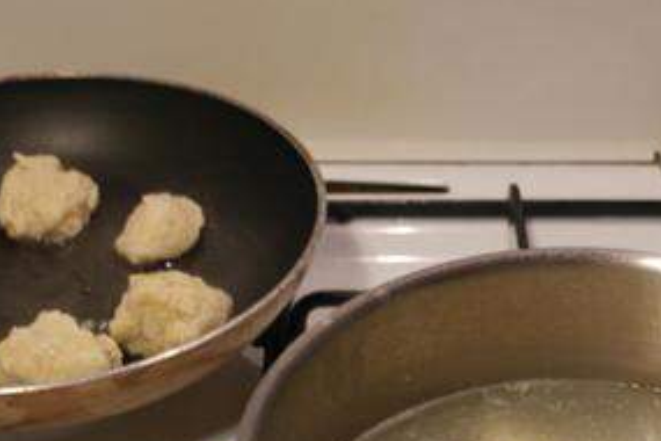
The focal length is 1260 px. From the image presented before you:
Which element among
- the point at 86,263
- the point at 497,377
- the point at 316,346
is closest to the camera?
the point at 316,346

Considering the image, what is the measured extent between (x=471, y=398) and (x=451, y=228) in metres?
0.22

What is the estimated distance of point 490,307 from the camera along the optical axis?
2.19 feet

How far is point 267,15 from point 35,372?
0.35m

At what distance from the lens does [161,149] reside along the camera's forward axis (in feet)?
3.00

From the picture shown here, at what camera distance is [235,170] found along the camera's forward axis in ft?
2.93

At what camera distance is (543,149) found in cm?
98

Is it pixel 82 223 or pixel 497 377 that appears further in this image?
pixel 82 223

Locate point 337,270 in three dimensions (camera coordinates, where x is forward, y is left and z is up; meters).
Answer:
(0.86, 0.00, -0.03)

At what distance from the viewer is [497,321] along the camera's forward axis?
0.67 m

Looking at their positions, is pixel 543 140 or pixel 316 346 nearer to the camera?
pixel 316 346

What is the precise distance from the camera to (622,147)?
0.97 metres

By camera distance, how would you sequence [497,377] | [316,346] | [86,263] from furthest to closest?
[86,263]
[497,377]
[316,346]

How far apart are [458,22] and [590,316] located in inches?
13.0

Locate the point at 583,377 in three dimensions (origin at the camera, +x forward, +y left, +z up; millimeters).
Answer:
(706, -143, -89)

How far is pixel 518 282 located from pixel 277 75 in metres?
0.37

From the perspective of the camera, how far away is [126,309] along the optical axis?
0.75 meters

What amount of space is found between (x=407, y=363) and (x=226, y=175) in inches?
10.9

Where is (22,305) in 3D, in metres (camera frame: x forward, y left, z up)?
(0.82, 0.19, -0.05)

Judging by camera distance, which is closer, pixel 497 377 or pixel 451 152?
pixel 497 377

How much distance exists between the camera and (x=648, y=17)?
3.03 feet

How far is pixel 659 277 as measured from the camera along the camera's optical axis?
65 cm

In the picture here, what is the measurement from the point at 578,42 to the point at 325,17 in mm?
187
